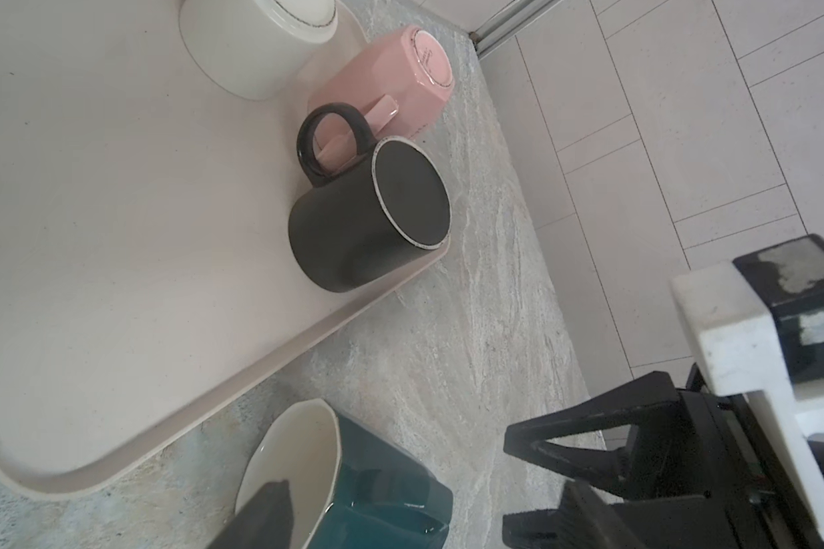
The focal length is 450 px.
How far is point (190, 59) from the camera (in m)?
0.317
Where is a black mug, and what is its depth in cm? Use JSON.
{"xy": [373, 216], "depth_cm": 28.3}
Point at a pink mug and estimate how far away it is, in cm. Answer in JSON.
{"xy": [395, 80], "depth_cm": 33.4}
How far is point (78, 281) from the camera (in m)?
0.229
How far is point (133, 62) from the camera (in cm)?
28.6
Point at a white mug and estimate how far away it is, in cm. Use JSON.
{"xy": [257, 13], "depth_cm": 28.2}
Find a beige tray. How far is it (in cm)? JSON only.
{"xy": [70, 191], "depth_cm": 23.8}
